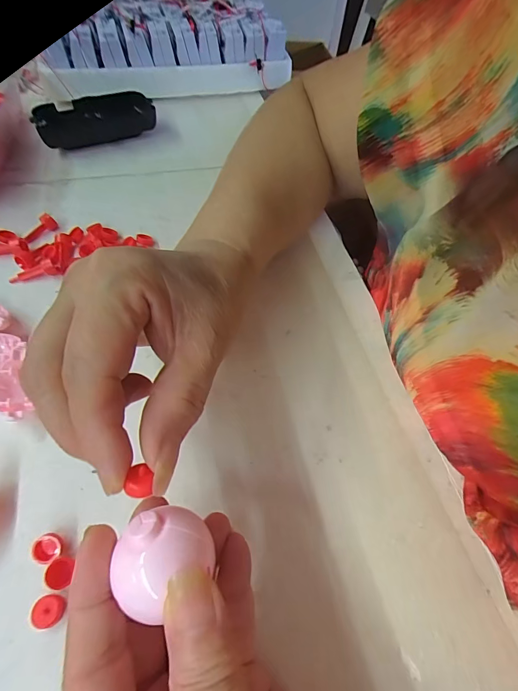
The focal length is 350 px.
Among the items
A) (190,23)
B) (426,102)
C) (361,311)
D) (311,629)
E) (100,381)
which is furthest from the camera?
(190,23)

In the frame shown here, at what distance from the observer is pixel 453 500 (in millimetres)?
194

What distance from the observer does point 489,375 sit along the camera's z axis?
0.175 m

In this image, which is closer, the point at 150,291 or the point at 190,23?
the point at 150,291

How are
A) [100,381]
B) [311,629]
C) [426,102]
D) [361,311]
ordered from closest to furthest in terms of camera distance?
[100,381] → [311,629] → [426,102] → [361,311]

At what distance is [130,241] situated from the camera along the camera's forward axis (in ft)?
0.912

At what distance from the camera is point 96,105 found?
1.178ft

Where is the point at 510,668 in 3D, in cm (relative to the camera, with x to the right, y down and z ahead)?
(11.1, 14.3, 15.7)

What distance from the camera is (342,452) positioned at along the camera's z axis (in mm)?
204

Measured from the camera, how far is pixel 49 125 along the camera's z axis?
1.107ft

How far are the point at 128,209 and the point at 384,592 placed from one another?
325 millimetres

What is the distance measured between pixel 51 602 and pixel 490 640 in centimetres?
19.8

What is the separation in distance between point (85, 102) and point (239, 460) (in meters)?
0.382

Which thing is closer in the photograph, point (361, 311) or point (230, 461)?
point (230, 461)

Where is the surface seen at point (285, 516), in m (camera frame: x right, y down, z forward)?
(0.014, 0.089, 0.185)

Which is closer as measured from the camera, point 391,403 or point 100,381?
point 100,381

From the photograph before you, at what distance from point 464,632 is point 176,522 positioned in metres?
0.147

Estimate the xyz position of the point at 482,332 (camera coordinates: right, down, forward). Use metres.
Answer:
(0.111, -0.006, 0.175)

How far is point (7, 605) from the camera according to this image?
0.517 feet

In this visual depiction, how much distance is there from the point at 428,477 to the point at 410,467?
10 mm

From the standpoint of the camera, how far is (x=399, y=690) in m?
0.150

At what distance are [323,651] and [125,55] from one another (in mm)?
520

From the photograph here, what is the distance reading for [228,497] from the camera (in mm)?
189
